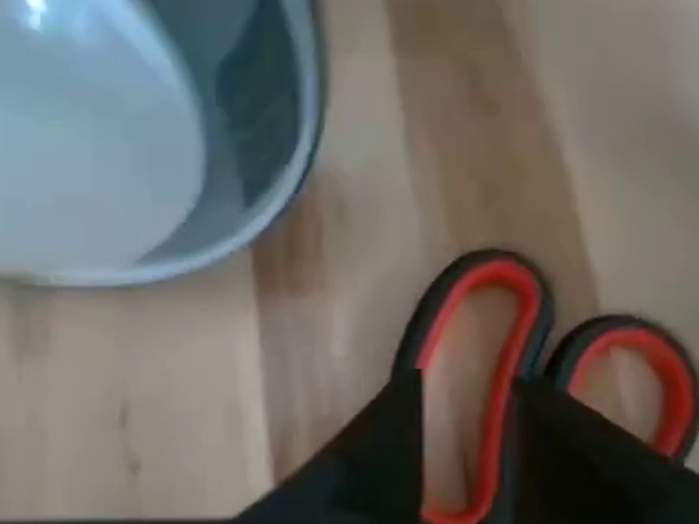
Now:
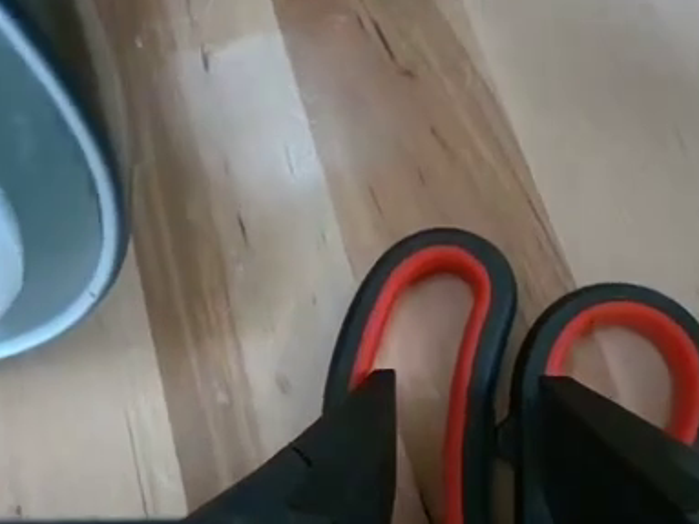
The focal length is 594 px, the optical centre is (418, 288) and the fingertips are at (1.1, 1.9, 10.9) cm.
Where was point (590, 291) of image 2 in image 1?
[612, 318]
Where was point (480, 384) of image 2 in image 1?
[519, 376]
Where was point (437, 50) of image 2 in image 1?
[516, 93]
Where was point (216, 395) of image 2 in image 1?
[301, 346]
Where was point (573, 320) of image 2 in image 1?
[597, 340]
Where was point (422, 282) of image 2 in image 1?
[481, 289]
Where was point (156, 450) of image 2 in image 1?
[246, 384]
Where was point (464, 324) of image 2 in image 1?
[510, 328]
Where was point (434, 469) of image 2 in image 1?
[473, 438]
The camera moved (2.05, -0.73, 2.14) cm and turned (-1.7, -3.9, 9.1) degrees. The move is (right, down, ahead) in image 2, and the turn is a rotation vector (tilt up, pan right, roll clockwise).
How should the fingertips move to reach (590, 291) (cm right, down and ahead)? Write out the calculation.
In image 1: (612, 318)
Lens distortion: small
Corrected for the turn = (612, 318) rotated by (1.7, 3.9, -9.1) degrees = (659, 266)
Disparity in x = 659 - 590 = 69 px
Pixels from centre = 659 - 418 = 241 px
Depth = (focal length * move right - pixels from centre * move ahead) / disparity = (594 * 2.05 - 241 * 2.14) / 69 = (1217.7 - 515.74) / 69 = 701.96 / 69 = 10.2 cm
Right of the camera = (x - centre x) * depth / focal length = (590 - 418) * 10.2 / 594 = 3.0 cm
Down from the camera = (y - centre y) * depth / focal length = (291 - 288) * 10.2 / 594 = 0.1 cm
Offset = (right, down, depth) - fingertips = (3.0, 0.1, 10.2) - (1.1, 1.9, 10.9) = (1.9, -1.8, -0.7) cm
Between the fingers? no
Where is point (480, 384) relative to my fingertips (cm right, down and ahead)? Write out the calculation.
In image 1: (519, 376)
Lens distortion: small
Corrected for the turn = (519, 376) rotated by (1.7, 3.9, -9.1) degrees = (572, 339)
Disparity in x = 572 - 480 = 92 px
Pixels from centre = 572 - 418 = 154 px
Depth = (focal length * move right - pixels from centre * move ahead) / disparity = (594 * 2.05 - 154 * 2.14) / 92 = (1217.7 - 329.56) / 92 = 888.14 / 92 = 9.7 cm
Right of the camera = (x - centre x) * depth / focal length = (480 - 418) * 9.7 / 594 = 1.0 cm
Down from the camera = (y - centre y) * depth / focal length = (384 - 288) * 9.7 / 594 = 1.6 cm
Offset = (right, down, depth) - fingertips = (1.0, 1.6, 9.7) - (1.1, 1.9, 10.9) = (-0.1, -0.3, -1.2) cm
Between the fingers? yes
